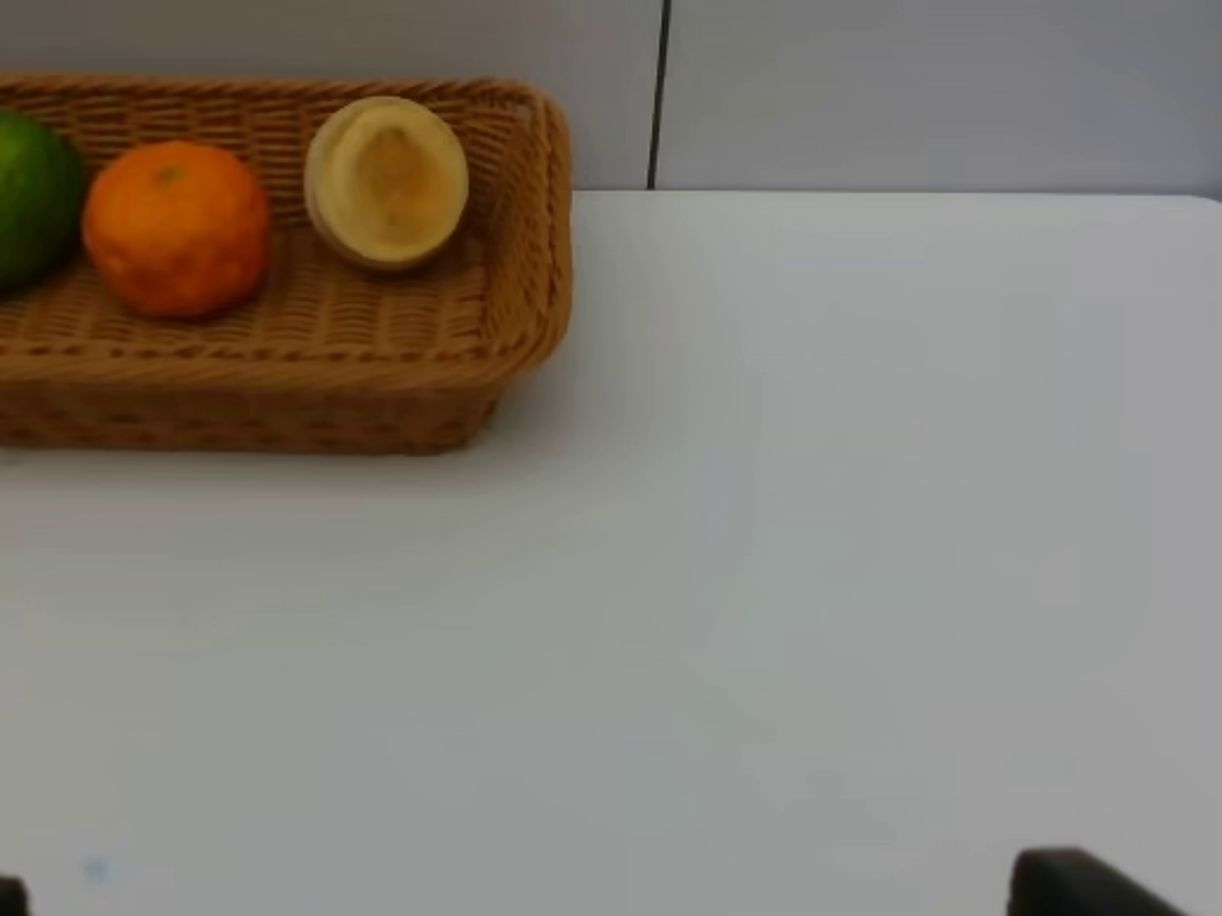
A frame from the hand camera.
true width of the orange @ <175, 217> (centimetres)	7.8
